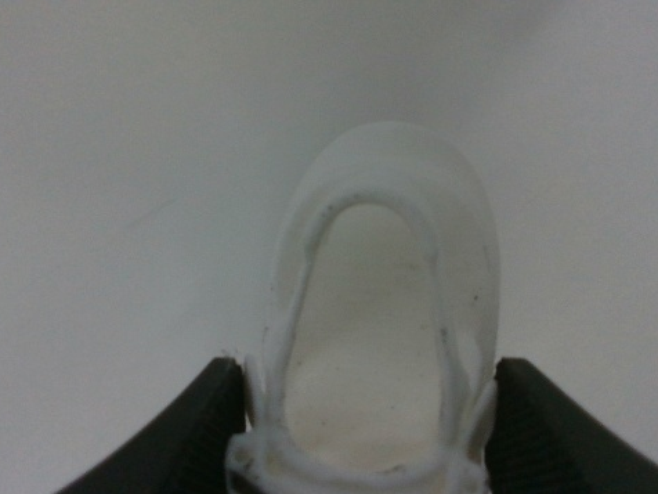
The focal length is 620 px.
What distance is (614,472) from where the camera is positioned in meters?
0.080

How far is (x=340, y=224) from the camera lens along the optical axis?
144 millimetres

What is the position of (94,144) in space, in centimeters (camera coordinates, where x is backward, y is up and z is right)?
(-17.6, 2.9, -6.6)

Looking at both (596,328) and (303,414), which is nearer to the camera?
(303,414)

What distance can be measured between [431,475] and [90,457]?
108 millimetres

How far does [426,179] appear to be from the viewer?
0.534ft

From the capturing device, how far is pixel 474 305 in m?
0.164

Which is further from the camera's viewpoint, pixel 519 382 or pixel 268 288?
pixel 268 288

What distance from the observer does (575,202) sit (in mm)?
163

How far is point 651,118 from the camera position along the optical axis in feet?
0.531

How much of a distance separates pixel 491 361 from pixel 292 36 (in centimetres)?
10.1

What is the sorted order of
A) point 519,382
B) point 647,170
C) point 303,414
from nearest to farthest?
point 519,382, point 303,414, point 647,170

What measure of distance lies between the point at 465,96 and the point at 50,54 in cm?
11.6

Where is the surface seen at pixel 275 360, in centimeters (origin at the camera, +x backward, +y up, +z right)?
(-13.4, -2.4, -1.1)

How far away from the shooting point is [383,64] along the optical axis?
16.6cm

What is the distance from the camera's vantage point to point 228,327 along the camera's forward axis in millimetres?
173

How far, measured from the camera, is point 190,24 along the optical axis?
172 millimetres

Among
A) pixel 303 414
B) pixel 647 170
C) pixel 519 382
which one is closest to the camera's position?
pixel 519 382

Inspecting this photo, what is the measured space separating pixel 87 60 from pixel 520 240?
0.422 ft

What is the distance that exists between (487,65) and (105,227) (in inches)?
4.46

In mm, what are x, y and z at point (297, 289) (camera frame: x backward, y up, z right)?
(-142, -10, -7)

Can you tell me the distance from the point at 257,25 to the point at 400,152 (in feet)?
0.171

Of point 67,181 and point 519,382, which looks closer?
point 519,382
